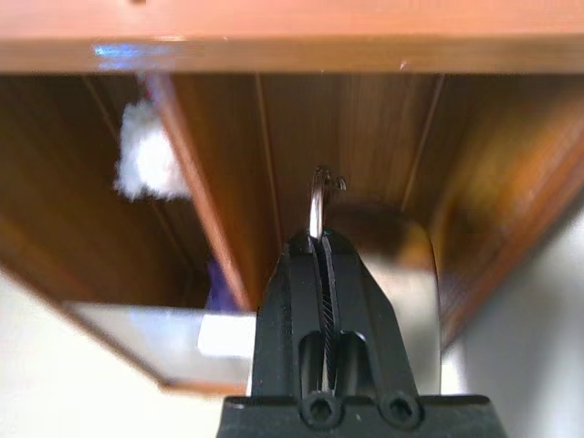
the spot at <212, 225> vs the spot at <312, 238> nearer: The spot at <312, 238>
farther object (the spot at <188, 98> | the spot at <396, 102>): The spot at <396, 102>
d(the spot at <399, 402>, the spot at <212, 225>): 0.17 m
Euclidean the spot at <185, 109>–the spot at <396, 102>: 0.24 m
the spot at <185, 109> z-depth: 0.16 m
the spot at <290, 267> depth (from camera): 0.09 m
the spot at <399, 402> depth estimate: 0.06 m
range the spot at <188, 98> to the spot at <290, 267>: 0.11 m
